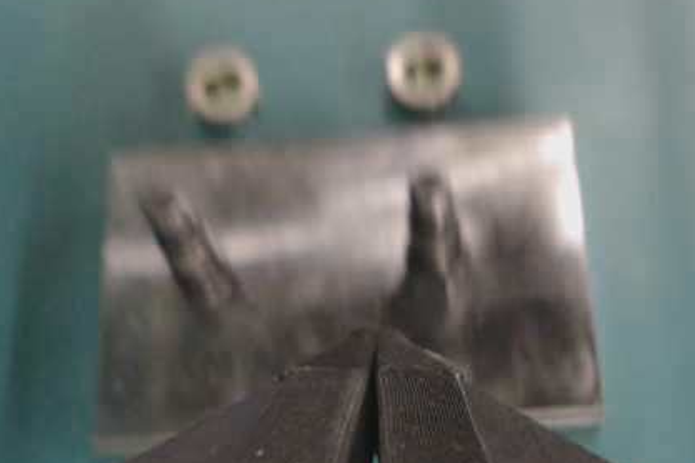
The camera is 0.32 meters above the tabletop.
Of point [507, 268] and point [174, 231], point [174, 231] is higher.
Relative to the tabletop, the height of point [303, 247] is 0.02 meters.
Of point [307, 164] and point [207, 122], point [307, 164] is higher.
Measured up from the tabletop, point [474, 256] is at 0.02 meters.
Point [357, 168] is 0.02 meters above the tabletop.
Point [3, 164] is 0.00 meters above the tabletop.
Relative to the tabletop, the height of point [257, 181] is 0.02 meters.
